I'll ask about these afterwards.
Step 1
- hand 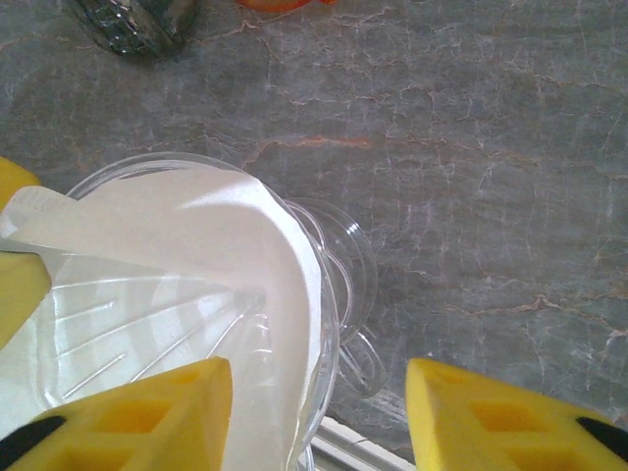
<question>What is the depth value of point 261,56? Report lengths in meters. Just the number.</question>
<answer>0.290</answer>
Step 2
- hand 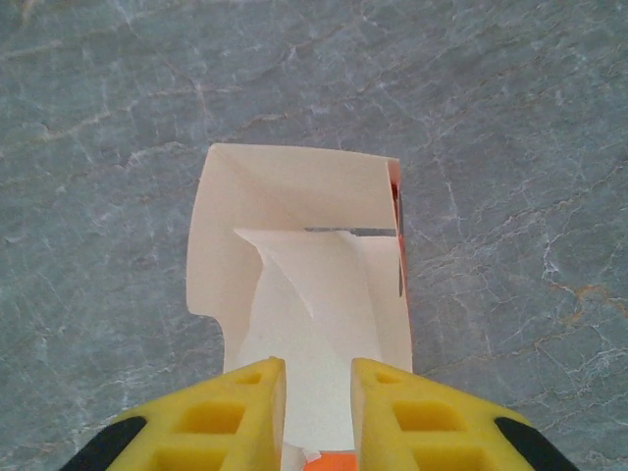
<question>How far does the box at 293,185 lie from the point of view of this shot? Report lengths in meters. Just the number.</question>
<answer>0.131</answer>
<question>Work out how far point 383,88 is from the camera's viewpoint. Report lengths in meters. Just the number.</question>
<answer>0.248</answer>
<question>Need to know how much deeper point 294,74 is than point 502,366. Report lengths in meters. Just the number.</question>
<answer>0.047</answer>
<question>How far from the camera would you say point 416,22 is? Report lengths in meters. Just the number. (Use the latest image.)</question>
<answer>0.256</answer>
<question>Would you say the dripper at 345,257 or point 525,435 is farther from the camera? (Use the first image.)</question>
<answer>dripper at 345,257</answer>
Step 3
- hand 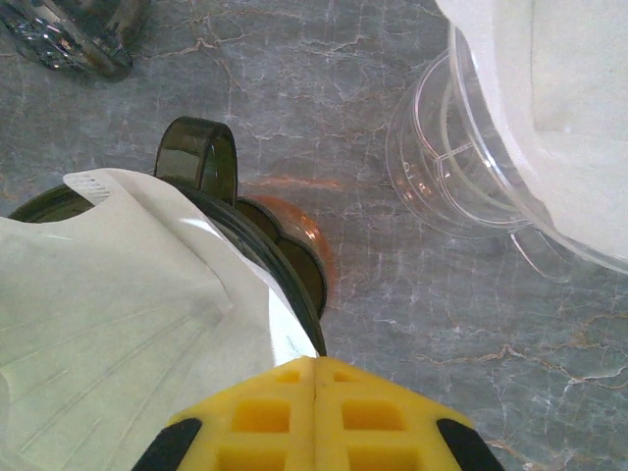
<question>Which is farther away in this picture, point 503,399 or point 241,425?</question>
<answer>point 503,399</answer>
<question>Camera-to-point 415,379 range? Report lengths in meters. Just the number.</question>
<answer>0.260</answer>
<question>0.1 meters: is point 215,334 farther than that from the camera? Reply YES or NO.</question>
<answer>YES</answer>
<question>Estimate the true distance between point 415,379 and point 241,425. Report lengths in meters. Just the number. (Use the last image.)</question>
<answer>0.216</answer>
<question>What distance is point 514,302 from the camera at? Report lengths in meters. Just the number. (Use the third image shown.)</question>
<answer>0.250</answer>
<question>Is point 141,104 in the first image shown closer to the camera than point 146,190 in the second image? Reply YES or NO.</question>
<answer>NO</answer>
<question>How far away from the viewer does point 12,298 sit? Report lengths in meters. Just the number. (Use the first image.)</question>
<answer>0.106</answer>
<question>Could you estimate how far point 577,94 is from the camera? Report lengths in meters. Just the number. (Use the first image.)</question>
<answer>0.246</answer>
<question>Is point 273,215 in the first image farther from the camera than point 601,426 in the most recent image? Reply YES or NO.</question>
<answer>NO</answer>
